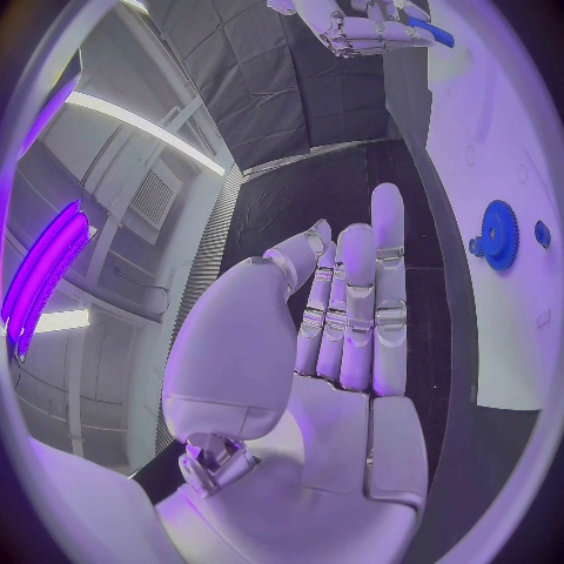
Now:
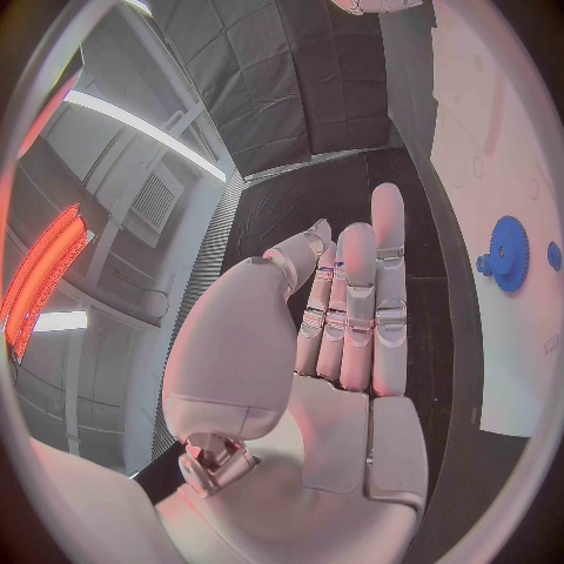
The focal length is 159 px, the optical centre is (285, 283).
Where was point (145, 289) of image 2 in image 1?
[145, 286]
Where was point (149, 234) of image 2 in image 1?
[149, 231]
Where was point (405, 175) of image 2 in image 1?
[403, 167]
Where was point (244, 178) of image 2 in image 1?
[243, 171]
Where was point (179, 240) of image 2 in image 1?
[178, 235]
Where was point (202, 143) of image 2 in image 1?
[200, 138]
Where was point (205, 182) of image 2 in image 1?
[203, 177]
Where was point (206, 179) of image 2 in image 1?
[204, 174]
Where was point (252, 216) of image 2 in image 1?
[251, 210]
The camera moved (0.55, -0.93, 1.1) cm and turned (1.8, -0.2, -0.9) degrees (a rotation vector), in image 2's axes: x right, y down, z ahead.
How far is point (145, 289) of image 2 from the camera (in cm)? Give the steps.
Same point in image 1: (145, 286)
Lens distortion: too large to triangulate
Depth by eye ≈ 138.7 cm
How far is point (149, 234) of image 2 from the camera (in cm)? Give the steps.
Same point in image 1: (149, 231)
Lens distortion: too large to triangulate
Depth by eye ≈ 140.2 cm
